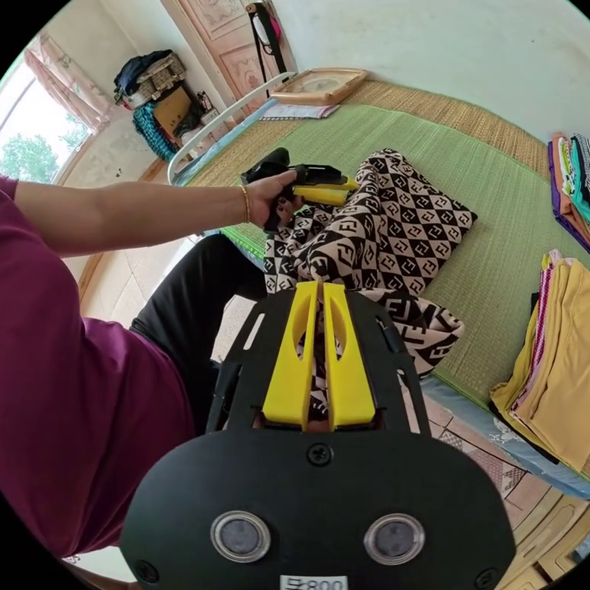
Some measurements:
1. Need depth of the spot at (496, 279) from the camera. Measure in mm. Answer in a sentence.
The distance from the camera to the spot at (496, 279) is 359 mm.
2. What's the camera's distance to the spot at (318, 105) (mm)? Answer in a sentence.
The distance between the lens and the spot at (318, 105) is 766 mm.
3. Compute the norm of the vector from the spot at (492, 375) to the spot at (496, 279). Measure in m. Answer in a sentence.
The real-world distance between the spot at (492, 375) and the spot at (496, 279) is approximately 0.223 m.
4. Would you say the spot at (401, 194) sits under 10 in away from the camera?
No
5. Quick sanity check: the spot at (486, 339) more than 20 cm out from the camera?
Yes
